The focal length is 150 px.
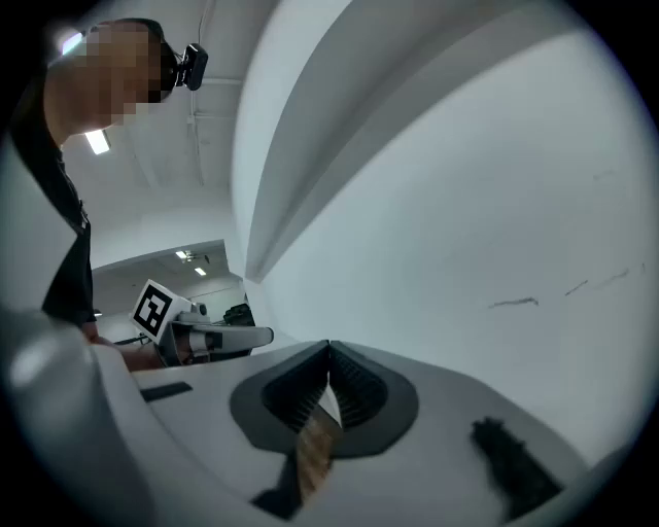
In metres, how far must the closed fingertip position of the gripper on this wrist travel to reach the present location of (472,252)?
0.257

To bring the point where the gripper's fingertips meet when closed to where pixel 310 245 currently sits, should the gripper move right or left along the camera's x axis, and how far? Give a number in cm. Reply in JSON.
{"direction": "left", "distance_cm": 7.6}

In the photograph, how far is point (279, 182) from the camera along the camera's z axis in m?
0.494

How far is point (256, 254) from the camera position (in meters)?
1.212

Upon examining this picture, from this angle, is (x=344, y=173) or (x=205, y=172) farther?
(x=205, y=172)

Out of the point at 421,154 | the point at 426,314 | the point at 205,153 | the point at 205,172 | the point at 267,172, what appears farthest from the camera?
the point at 205,172

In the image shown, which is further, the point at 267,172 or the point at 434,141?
the point at 267,172

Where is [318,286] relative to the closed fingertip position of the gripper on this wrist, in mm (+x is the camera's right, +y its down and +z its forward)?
(-46, 51, 541)

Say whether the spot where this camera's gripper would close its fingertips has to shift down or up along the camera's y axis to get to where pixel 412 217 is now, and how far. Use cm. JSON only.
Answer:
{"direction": "up", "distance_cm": 13.7}

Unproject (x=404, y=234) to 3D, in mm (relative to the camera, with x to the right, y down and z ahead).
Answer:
(145, -55, 289)

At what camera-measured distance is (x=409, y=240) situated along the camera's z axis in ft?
0.930

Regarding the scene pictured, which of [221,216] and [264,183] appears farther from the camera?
[221,216]

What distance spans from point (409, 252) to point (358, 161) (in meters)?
0.243

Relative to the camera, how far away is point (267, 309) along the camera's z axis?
6.534ft

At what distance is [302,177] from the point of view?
513 millimetres

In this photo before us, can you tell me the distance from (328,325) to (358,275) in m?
0.348

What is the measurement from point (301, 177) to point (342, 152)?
20.3 cm

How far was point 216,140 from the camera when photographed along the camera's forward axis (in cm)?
137.7

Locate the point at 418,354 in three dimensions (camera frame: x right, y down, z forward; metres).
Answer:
(0.209, 0.222, 0.311)

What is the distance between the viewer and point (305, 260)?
69.4 centimetres

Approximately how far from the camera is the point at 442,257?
0.239m

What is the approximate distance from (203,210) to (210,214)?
0.149 metres

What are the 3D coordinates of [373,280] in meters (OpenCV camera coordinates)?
(0.106, 0.047, 0.384)

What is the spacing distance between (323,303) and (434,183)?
1.847ft

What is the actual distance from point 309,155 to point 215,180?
264.1 centimetres

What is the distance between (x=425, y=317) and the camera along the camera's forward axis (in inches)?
11.21

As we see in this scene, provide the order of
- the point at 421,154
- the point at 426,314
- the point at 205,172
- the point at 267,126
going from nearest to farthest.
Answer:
1. the point at 421,154
2. the point at 426,314
3. the point at 267,126
4. the point at 205,172
